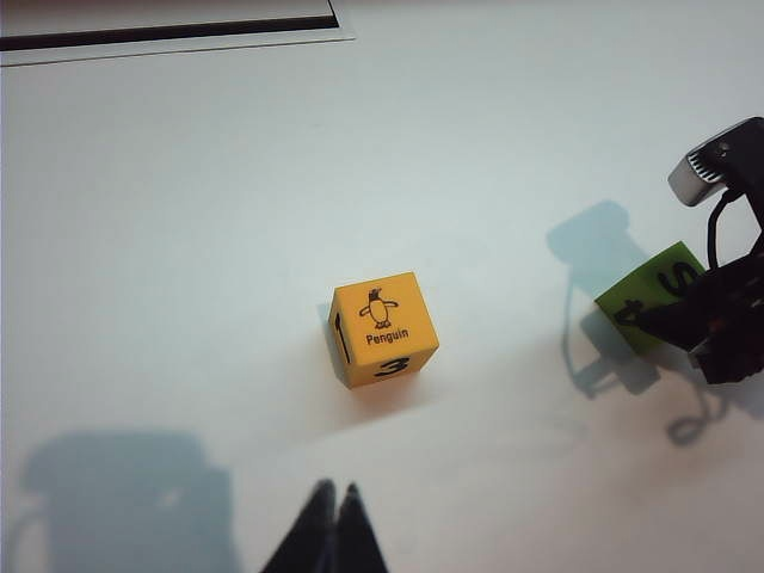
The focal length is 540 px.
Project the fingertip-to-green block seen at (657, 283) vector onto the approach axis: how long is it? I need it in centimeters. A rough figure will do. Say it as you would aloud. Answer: Twenty-six centimetres.
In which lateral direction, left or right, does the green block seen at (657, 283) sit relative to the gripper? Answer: Right.
